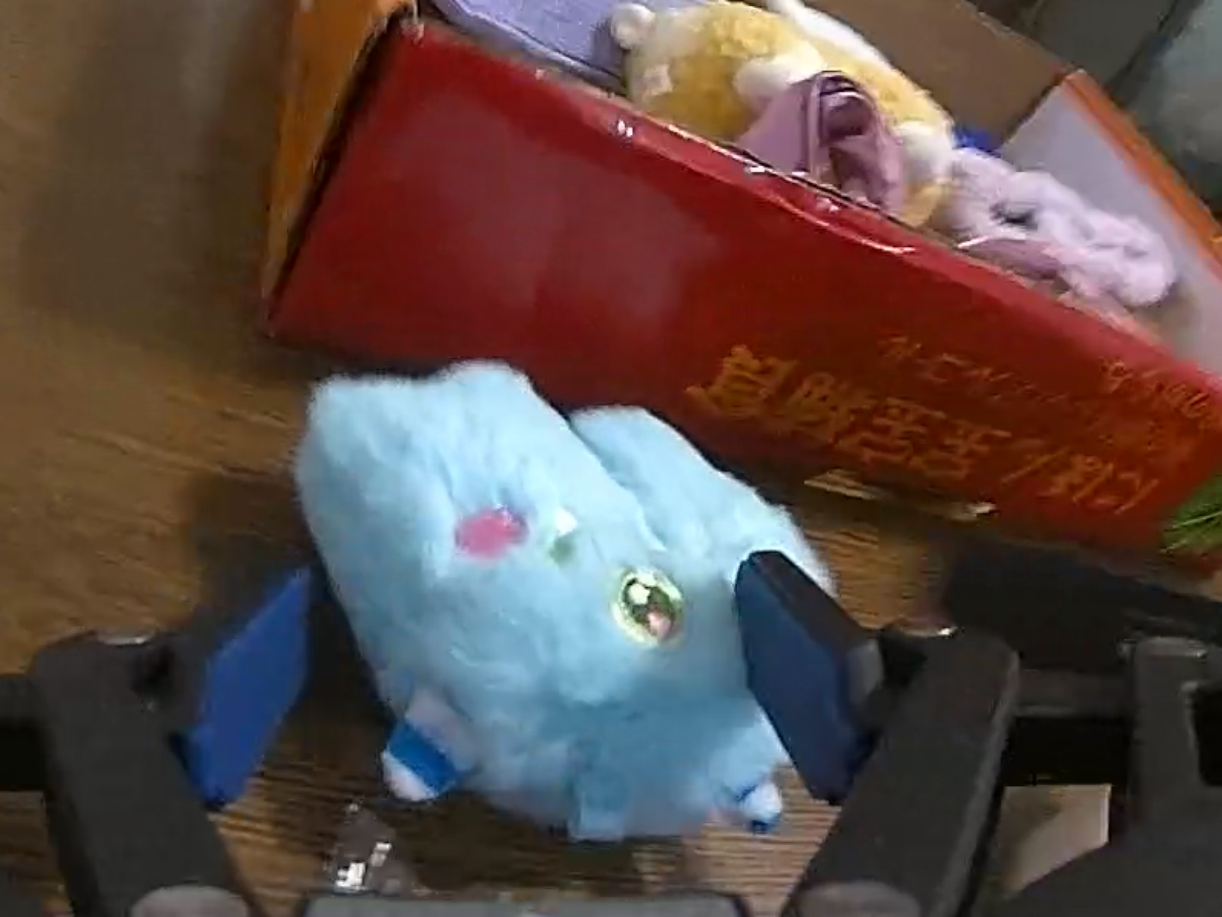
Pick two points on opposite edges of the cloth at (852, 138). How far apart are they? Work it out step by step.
Actual span ≈ 3.9 cm
Opposite edges: (768, 106), (907, 160)
Apparent span = √((907 − 768)² + (160 − 106)²) = 149 px
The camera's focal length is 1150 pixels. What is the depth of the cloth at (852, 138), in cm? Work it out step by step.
Distance from the camera = focal length × actual span / apparent span = 1150 × 3.9 / 149 = 30.1 cm
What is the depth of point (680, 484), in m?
0.167
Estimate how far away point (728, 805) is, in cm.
14.2
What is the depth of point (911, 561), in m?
0.256
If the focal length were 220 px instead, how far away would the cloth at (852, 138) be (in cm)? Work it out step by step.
Distance from the camera = focal length × actual span / apparent span = 220 × 3.9 / 149 = 5.8 cm
